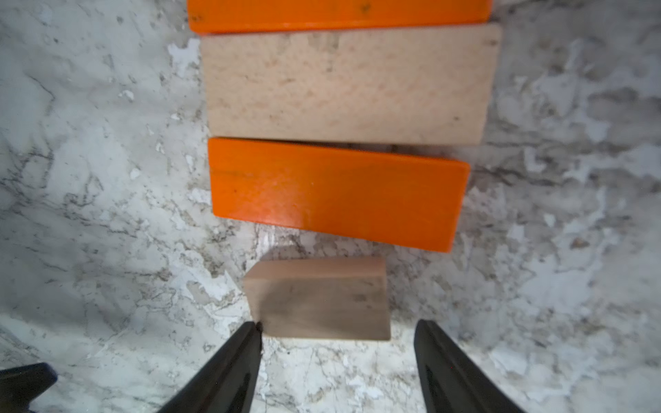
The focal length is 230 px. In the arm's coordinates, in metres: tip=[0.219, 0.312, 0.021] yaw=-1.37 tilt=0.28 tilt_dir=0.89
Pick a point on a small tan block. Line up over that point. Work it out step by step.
Small tan block: pixel (318, 296)
Spot straight below the gripper: (333, 337)
Error right in the image ≈ -0.005 m
Error up in the image ≈ 0.018 m
Image right, in the arm's axes = (cos(yaw), sin(yaw)) = (cos(-1.37), sin(-1.37)) = (0.199, -0.980)
Image up, in the arm's axes = (-sin(yaw), cos(yaw)) = (0.980, 0.199)
Move = error right × image right + error up × image up = -0.005 × (0.199, -0.980) + 0.018 × (0.980, 0.199) = (0.017, 0.008) m
Goal = tip + move = (0.219, 0.312) + (0.017, 0.008) = (0.236, 0.320) m
Length of the move = √(0.017² + 0.008²) = 0.019 m
Lined up to begin with (within 0.02 m)? 0.019 < 0.02, so yes
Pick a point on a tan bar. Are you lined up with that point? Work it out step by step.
Tan bar: pixel (347, 85)
Spot straight below the gripper: (333, 337)
Error right in the image ≈ 0.004 m
Error up in the image ≈ 0.088 m
Image right, in the arm's axes = (cos(yaw), sin(yaw)) = (cos(-1.37), sin(-1.37)) = (0.199, -0.980)
Image up, in the arm's axes = (-sin(yaw), cos(yaw)) = (0.980, 0.199)
Move = error right × image right + error up × image up = 0.004 × (0.199, -0.980) + 0.088 × (0.980, 0.199) = (0.087, 0.014) m
Goal = tip + move = (0.219, 0.312) + (0.087, 0.014) = (0.306, 0.326) m
Length of the move = √(0.087² + 0.014²) = 0.088 m
Lined up (within 0.02 m)? 0.088 ≥ 0.02, so no
